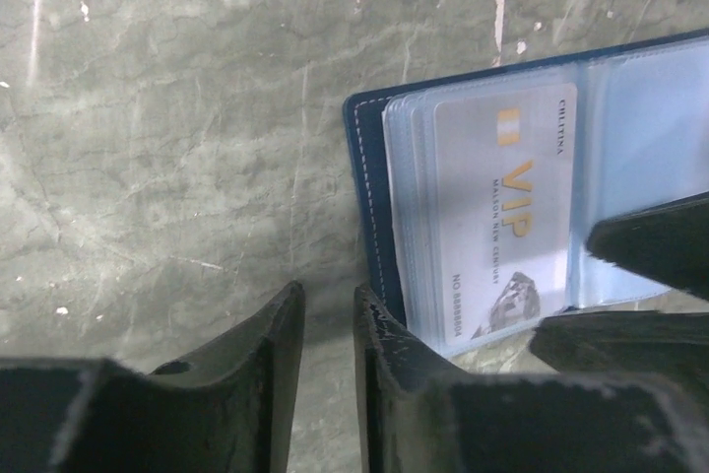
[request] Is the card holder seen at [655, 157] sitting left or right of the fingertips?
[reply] Right
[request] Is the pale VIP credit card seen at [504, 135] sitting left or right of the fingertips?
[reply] Right
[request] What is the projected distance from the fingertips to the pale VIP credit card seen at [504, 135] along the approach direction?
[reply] 3.3 cm
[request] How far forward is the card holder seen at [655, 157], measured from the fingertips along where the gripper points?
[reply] 4.1 cm
